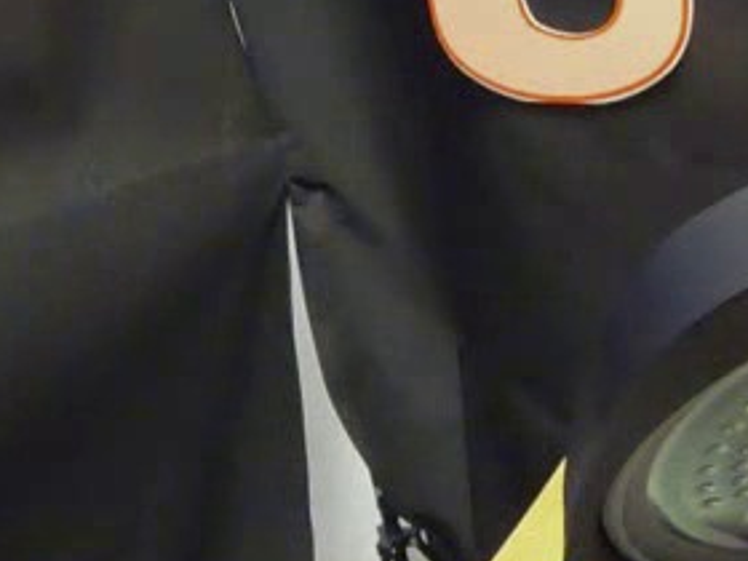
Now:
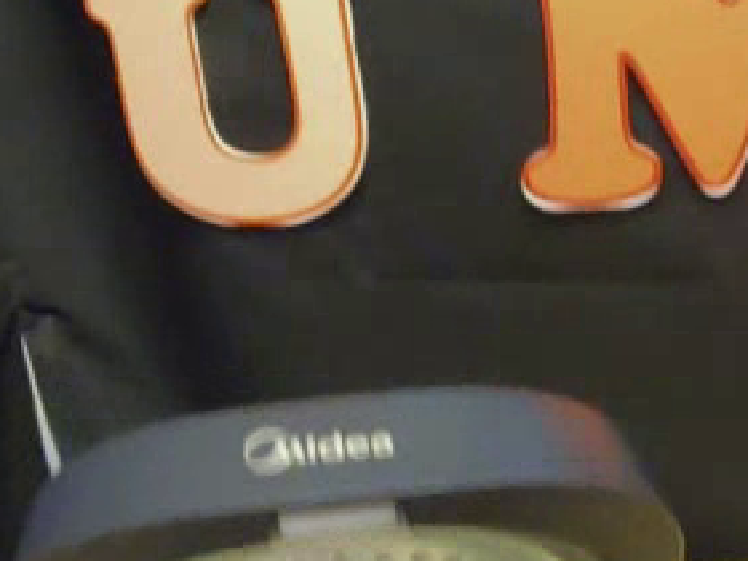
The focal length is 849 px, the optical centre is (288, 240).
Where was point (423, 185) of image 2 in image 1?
[733, 75]
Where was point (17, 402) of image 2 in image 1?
[277, 279]
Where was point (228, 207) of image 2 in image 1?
[535, 83]
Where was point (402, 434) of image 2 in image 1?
out of view
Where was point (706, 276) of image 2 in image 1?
out of view
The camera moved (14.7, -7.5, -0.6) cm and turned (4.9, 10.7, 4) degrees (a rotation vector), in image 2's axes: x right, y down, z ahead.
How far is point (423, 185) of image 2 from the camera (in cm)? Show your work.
In image 1: (733, 75)
Lens distortion: too large to triangulate
Depth ≈ 75.9 cm
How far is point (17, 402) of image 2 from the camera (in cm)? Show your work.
In image 1: (277, 279)
Lens distortion: too large to triangulate
Depth ≈ 105.3 cm
